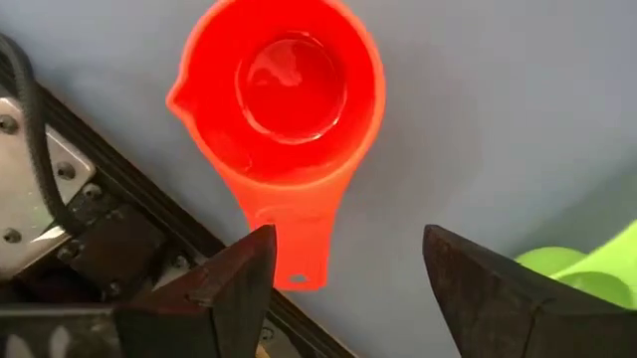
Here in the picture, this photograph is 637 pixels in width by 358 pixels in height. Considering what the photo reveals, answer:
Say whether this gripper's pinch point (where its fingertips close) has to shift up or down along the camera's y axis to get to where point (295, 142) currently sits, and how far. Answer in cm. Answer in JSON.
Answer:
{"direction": "up", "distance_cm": 4.0}

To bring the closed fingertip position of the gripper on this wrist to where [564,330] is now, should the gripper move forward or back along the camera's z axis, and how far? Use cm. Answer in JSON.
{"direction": "back", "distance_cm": 5.8}

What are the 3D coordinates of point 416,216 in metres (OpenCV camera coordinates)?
(0.058, 0.021, 0.195)

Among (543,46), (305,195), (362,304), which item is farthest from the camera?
(362,304)

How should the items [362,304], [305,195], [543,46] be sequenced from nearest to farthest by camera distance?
[305,195], [543,46], [362,304]

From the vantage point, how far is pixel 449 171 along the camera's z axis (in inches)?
7.28

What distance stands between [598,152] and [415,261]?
0.399 ft

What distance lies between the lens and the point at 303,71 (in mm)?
162

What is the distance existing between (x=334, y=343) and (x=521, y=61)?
0.685 ft

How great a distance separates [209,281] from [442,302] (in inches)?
2.55

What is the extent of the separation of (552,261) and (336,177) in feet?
0.458

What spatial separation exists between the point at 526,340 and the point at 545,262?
0.487ft

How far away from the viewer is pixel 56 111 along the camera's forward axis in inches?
6.47

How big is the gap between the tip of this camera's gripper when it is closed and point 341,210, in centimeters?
8.3

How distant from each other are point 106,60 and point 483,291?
19.1 cm

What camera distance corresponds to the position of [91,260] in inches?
5.00

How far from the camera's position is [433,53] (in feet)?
0.532

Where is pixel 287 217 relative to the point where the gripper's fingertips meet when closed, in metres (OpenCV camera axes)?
(-0.025, -0.004, 0.032)

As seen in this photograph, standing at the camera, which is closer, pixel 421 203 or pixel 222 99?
pixel 222 99

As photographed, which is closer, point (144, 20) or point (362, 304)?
point (144, 20)

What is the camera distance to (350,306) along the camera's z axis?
218mm

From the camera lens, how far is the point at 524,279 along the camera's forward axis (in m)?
0.067

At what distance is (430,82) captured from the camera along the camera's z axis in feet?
0.548

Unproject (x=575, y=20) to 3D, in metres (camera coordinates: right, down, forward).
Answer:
(0.126, -0.080, 0.158)

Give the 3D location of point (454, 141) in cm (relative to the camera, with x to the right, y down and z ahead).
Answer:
(7.4, -2.3, 17.9)

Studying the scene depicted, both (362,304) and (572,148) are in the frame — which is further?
(362,304)

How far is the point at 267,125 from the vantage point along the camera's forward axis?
171 millimetres
